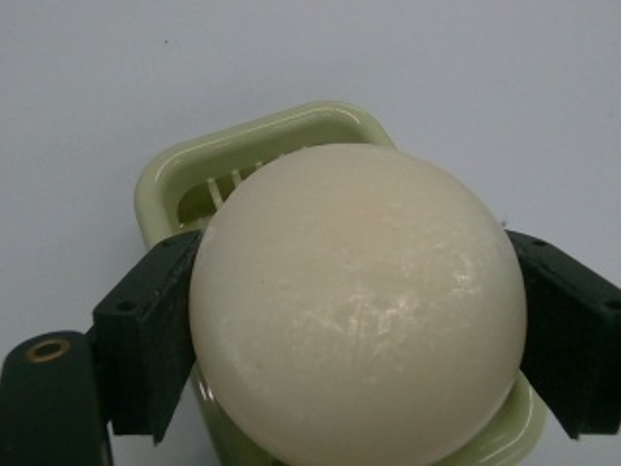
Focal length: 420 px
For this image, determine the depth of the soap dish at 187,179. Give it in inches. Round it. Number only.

5

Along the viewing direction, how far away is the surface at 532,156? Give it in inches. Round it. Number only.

7

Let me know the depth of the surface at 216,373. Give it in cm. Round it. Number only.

7

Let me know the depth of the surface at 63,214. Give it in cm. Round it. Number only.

15

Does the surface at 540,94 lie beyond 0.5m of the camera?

No.

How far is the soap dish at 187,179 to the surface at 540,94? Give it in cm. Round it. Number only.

17

